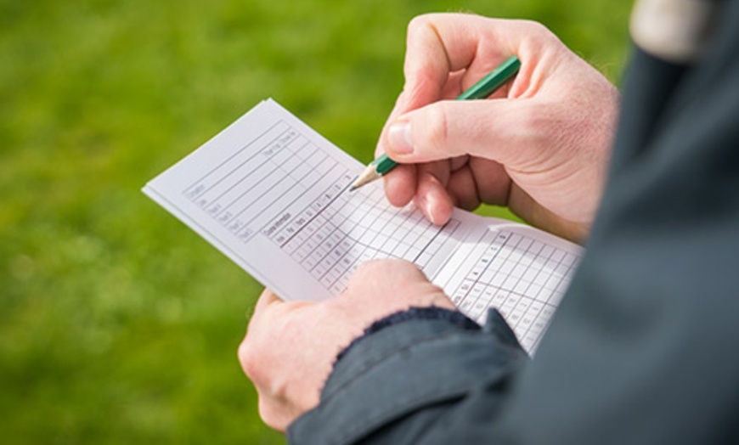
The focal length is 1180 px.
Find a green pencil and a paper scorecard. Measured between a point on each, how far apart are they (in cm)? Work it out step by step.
Green pencil: pixel (466, 95), depth ≈ 54.0 cm
Paper scorecard: pixel (344, 228), depth ≈ 51.9 cm
Difference across the image ≈ 8.3 cm
Depth difference = 54.0 - 51.9 = 2.1 cm
Distance = √(difference across the image² + depth difference²) = √(8.3² + 2.1²) = 8.6 cm
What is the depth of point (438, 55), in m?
0.56
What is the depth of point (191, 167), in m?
0.50
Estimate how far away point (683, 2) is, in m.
0.32
